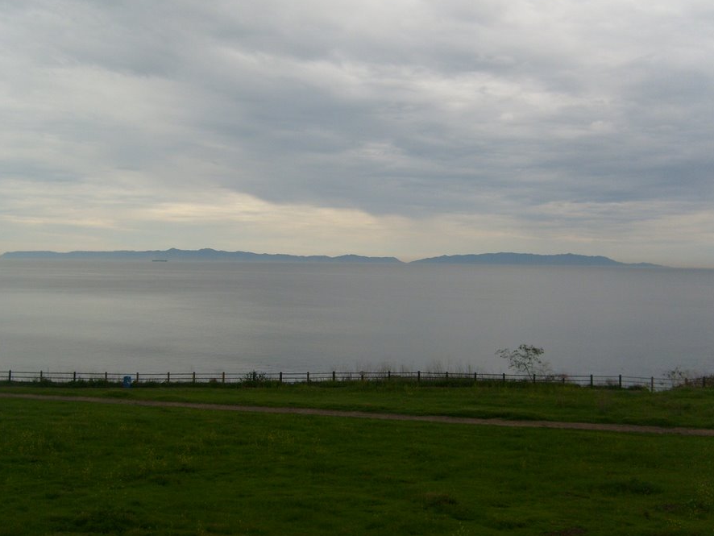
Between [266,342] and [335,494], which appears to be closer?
[335,494]

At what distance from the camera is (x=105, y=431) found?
21.7 metres

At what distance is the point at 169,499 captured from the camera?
15122mm

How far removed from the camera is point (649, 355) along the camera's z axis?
73.4m

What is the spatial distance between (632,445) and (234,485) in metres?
12.7

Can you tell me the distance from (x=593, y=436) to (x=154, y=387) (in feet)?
78.4

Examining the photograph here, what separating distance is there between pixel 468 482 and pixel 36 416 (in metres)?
16.2

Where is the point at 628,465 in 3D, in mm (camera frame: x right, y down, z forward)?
(7723, 5621, 19012)

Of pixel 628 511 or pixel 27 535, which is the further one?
pixel 628 511

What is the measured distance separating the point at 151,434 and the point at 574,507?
13.3 meters

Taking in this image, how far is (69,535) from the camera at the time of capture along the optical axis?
496 inches

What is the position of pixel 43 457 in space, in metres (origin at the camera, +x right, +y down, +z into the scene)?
(-8.75, 5.31, 18.44)

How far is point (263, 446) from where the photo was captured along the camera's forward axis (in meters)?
20.2

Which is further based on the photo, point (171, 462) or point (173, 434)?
point (173, 434)

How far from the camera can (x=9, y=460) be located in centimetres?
1811

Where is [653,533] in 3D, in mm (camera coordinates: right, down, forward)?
(5841, 5241, 13162)

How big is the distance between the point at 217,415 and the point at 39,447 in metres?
7.23

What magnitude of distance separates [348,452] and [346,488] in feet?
11.5

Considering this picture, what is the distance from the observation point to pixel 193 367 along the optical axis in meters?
61.0

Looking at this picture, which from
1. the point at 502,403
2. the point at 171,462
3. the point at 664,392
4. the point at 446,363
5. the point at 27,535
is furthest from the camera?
the point at 446,363

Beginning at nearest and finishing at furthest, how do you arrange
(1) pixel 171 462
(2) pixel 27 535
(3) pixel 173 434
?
(2) pixel 27 535 < (1) pixel 171 462 < (3) pixel 173 434

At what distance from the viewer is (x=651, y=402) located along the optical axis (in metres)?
30.2

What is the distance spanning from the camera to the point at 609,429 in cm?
2444
